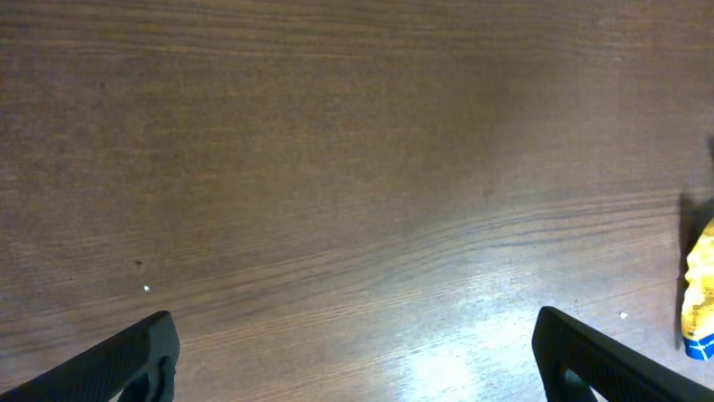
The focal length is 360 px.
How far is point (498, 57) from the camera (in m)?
0.301
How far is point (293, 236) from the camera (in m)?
0.253
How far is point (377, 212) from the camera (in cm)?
27.3
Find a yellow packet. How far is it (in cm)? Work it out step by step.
Pixel: (697, 306)
Opposite edges: (697, 240), (697, 359)
Span in pixels = 359 - 240 = 119 px
True span ≈ 13.7 cm
Distance from the camera = focal length × true span / span in pixels = 360 × 13.7 / 119 = 41.4 cm
